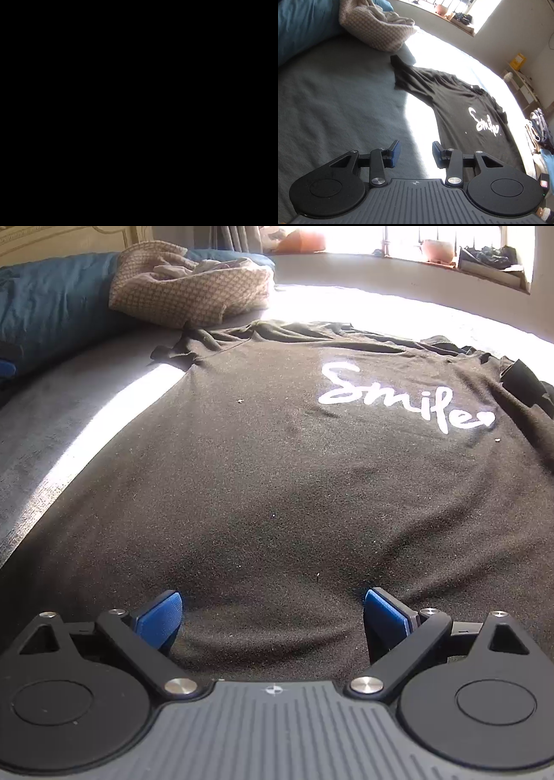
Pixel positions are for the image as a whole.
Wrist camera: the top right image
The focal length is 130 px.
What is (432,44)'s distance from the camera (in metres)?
0.750

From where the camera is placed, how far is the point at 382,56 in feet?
1.428

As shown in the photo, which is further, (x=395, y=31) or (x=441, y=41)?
(x=441, y=41)

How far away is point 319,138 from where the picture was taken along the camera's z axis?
19.7cm

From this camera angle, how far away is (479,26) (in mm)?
1304

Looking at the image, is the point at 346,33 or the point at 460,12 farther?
the point at 460,12

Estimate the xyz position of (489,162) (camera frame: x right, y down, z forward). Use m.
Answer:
(0.053, 0.036, 0.079)

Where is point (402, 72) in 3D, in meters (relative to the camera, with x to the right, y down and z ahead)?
(-0.045, -0.133, 0.405)

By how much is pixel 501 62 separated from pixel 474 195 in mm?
2110

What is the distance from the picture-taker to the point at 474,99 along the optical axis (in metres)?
0.519

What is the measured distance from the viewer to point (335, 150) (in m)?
0.202

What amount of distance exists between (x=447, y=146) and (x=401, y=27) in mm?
441

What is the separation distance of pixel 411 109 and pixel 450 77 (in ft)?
0.890

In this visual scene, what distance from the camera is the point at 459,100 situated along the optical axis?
451 millimetres

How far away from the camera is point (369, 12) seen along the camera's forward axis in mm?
346

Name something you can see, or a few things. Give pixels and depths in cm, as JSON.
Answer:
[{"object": "grey bedsheet", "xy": [329, 103], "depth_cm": 24.7}]

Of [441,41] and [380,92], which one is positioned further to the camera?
[441,41]

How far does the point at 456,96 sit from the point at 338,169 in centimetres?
44.7
